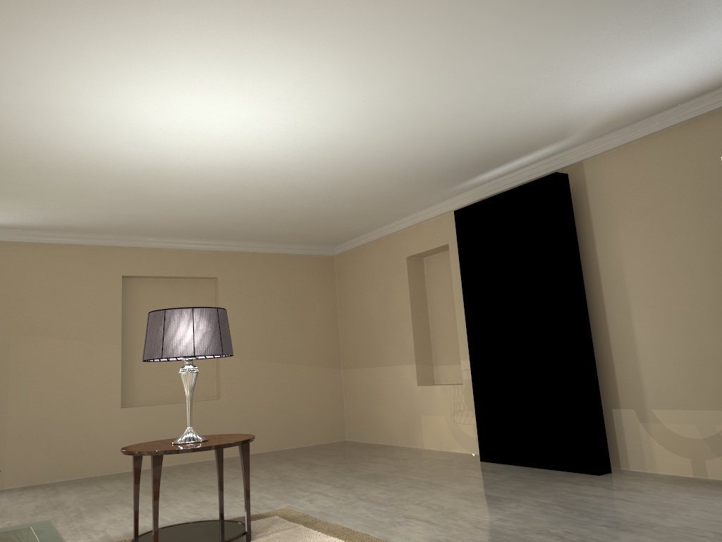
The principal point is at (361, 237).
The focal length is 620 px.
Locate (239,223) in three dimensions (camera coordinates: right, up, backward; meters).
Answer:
(-1.25, 0.14, -6.41)

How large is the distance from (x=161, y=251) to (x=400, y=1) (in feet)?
15.8

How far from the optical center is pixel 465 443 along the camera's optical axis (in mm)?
5712

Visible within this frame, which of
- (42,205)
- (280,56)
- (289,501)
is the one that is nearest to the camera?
(280,56)

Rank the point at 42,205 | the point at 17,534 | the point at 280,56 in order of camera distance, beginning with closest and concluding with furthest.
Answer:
the point at 280,56 → the point at 17,534 → the point at 42,205

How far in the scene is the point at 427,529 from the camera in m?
3.15

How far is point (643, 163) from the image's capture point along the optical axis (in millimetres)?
4338

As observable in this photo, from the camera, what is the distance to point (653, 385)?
420 centimetres

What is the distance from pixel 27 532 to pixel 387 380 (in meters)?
3.60

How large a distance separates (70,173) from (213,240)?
2.56 metres

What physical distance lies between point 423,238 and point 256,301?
2.15 metres

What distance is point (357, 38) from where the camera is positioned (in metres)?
3.01

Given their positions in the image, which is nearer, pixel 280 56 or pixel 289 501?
pixel 280 56

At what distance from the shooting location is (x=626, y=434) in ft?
14.3

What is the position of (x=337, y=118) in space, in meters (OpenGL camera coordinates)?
(-0.15, 0.75, -3.94)

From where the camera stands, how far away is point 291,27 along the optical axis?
2.87 meters

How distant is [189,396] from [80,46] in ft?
5.95

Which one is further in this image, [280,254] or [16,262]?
[280,254]

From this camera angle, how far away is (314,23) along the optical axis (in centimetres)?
285

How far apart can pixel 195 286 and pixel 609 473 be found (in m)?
4.63

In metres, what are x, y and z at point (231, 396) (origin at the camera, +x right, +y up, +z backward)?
(-1.42, -1.74, -6.83)

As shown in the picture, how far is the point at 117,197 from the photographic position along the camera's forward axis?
17.2 feet

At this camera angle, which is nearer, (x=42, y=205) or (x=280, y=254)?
(x=42, y=205)
